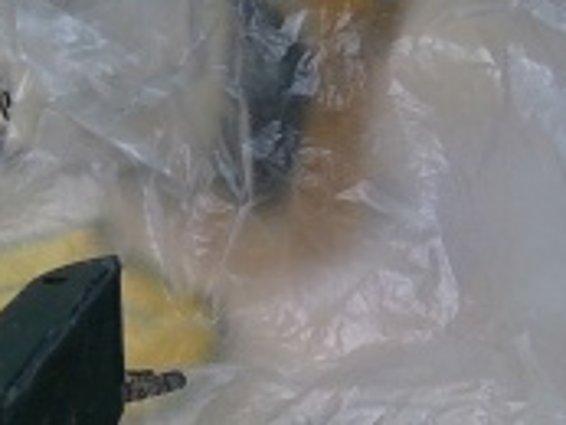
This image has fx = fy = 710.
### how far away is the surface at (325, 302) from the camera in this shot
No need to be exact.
Measured from the camera, the surface at (325, 302) is 0.24 meters away.

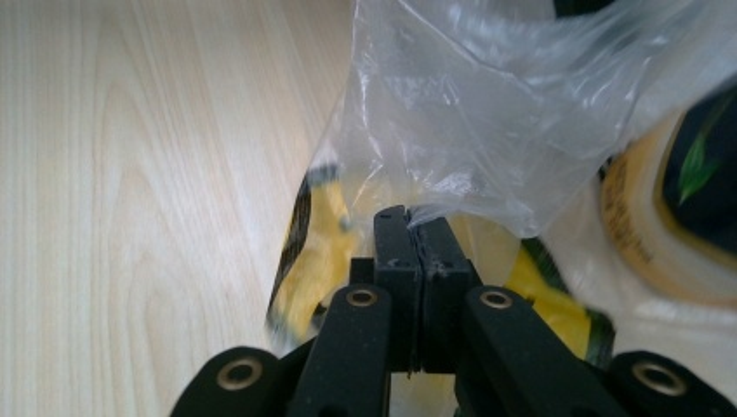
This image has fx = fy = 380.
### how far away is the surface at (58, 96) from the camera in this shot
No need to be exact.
Measured from the camera, the surface at (58, 96) is 0.16 meters away.

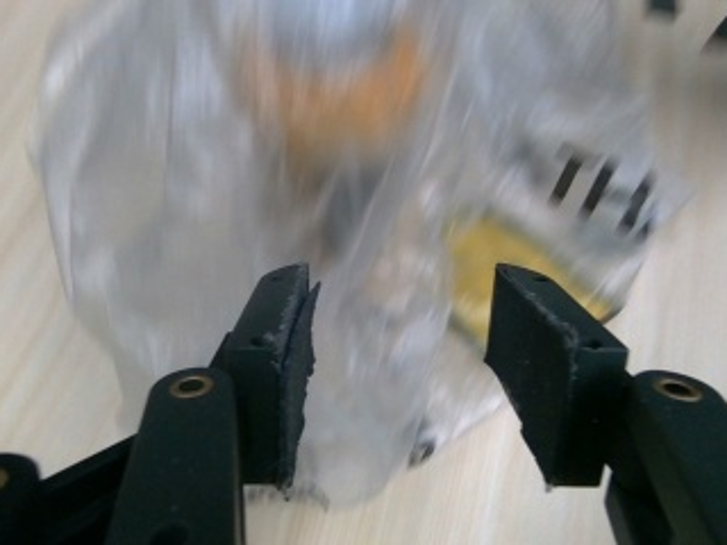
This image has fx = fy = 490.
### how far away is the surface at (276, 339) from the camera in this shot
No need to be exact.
Measured from the camera, the surface at (276, 339) is 0.08 meters away.

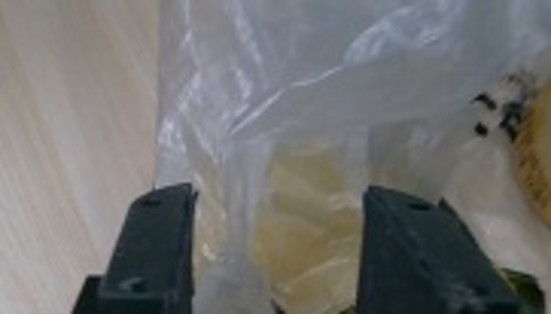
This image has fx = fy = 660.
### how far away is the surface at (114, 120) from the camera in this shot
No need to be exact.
Measured from the camera, the surface at (114, 120) is 0.20 meters away.

